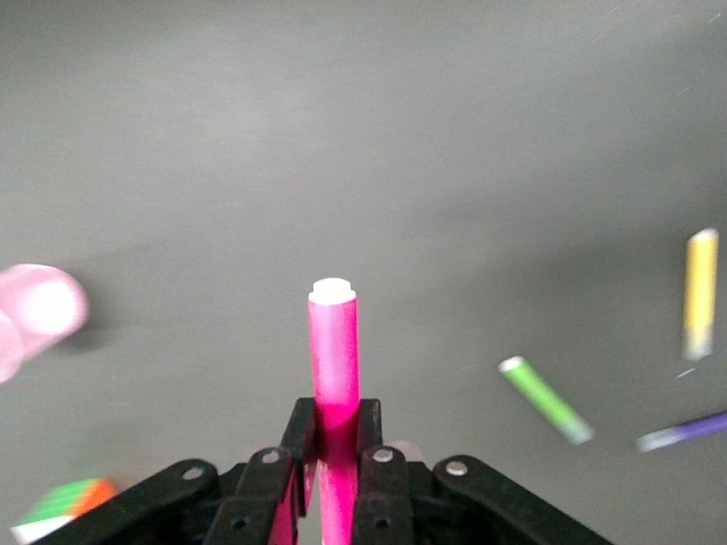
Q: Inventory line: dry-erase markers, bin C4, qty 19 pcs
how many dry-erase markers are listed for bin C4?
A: Bin C4 is listed with 19 pcs.
Q: What's the length of the vector from the surface at (391, 496) to the pink marker near (334, 353)? (in mm) No need to be exact.
A: About 54 mm.
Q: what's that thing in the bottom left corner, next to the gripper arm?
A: It's a multicolored cube with green, orange and white faces, like a Rubik's cube.
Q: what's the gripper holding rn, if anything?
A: a bright pink marker
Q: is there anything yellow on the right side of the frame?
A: Yes, there's a yellow marker-like stick near the right edge.
